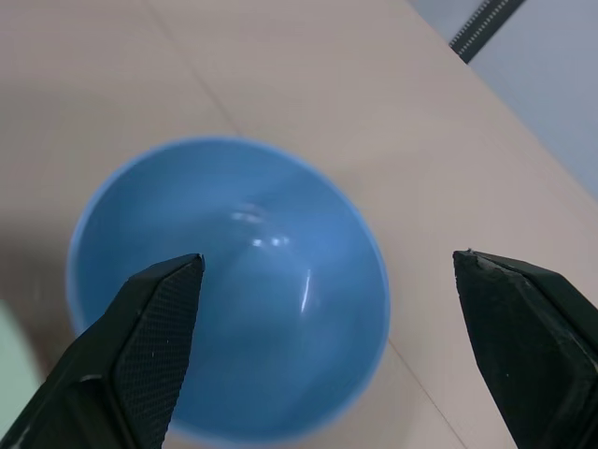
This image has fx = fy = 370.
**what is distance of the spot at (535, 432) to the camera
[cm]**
Maybe 6.6 cm.

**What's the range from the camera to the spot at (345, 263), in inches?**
I'd estimate 8.6 in.

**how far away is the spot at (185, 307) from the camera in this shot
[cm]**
Looks like 8.8 cm.

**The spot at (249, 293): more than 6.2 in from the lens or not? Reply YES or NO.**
YES

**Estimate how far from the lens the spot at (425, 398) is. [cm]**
Its depth is about 21.5 cm.

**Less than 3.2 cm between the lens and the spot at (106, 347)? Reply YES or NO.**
NO

